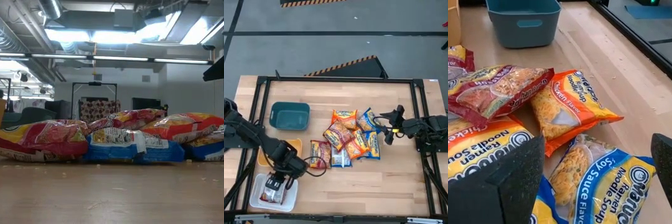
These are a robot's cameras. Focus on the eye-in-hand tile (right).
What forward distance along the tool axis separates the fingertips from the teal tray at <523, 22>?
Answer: Roughly 322 millimetres.
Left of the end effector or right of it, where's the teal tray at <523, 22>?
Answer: Going by the photo, left.
